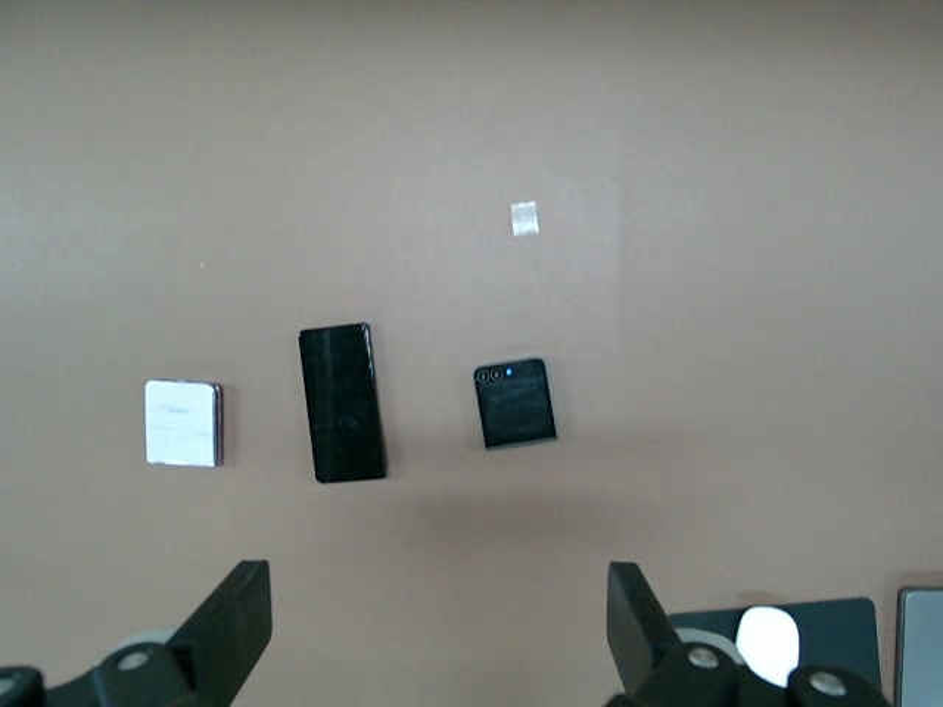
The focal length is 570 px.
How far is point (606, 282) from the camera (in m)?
0.545
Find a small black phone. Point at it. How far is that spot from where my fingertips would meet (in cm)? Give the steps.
Where the fingertips would meet: pixel (440, 575), depth ≈ 16.4 cm
Small black phone: pixel (339, 376), depth ≈ 56.7 cm
Forward = object depth - fingertip depth = 56.7 - 16.4 = 40.3 cm
Right of the fingertips ≈ -12.5 cm
Down from the fingertips ≈ -4.6 cm
Distance = √(forward² + right² + down²) = √(40.3² + (-12.5)² + (-4.6)²) = 42.4 cm
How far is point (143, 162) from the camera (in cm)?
56.1
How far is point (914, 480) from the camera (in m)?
0.547
